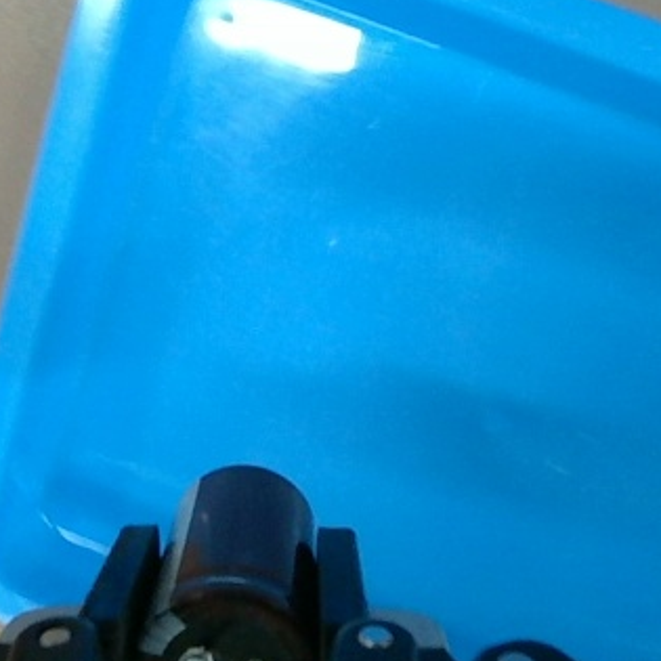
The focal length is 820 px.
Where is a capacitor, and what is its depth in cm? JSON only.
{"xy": [229, 634], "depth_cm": 12.5}
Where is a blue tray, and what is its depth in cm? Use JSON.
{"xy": [565, 286], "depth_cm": 26.3}
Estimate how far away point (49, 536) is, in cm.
30.8
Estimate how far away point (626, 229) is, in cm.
25.6
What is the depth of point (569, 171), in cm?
25.4
